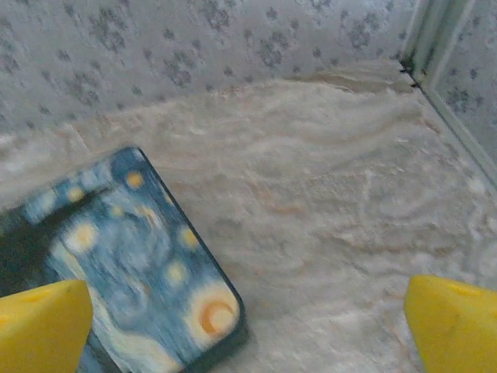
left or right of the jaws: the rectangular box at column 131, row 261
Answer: That's left.
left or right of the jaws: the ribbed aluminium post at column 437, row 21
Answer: That's right.
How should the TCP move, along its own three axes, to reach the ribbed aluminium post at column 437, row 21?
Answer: It's 0.232 m right, 0.054 m up and 0.373 m forward.
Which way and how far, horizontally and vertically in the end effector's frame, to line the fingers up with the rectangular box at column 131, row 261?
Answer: The in-plane displacement from the gripper axis to the rectangular box at column 131, row 261 amounts to 0.076 m left and 0.081 m down.
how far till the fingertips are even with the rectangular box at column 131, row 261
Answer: The rectangular box at column 131, row 261: 0.103 m.
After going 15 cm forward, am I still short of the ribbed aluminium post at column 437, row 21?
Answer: Yes
